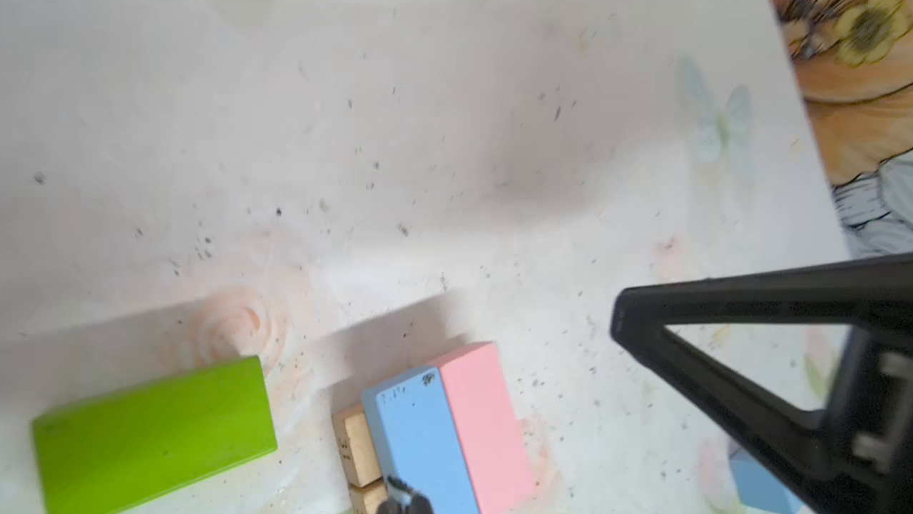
<question>If you edit the photo so the pink brick at pixel 473,373 and the bright green wood brick at pixel 130,445 trade places, would the pink brick at pixel 473,373 then be on the right or left of the bright green wood brick at pixel 130,445?
(a) right (b) left</question>
<answer>b</answer>
<question>For which would a laser rangefinder at the camera measure a shorter light flight time: the pink brick at pixel 473,373 or the bright green wood brick at pixel 130,445?
(a) the bright green wood brick (b) the pink brick</question>
<answer>a</answer>
<question>Which way does the bright green wood brick at pixel 130,445 travel if it's shoved outward, away from the photo's middle, left or right?
(a) left (b) right</question>
<answer>a</answer>
<question>To stretch a string straight from the camera to one object, which needs the longer string, the pink brick at pixel 473,373 or the bright green wood brick at pixel 130,445?
(a) the bright green wood brick (b) the pink brick</question>
<answer>b</answer>
